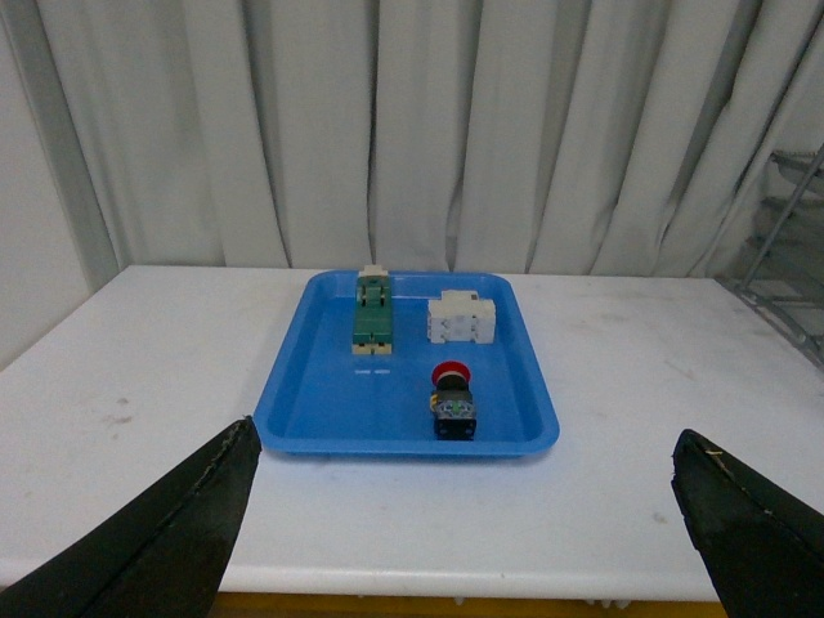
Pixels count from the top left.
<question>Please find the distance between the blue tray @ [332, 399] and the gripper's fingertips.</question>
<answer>420mm.</answer>
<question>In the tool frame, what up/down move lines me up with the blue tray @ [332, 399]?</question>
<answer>256mm down.</answer>
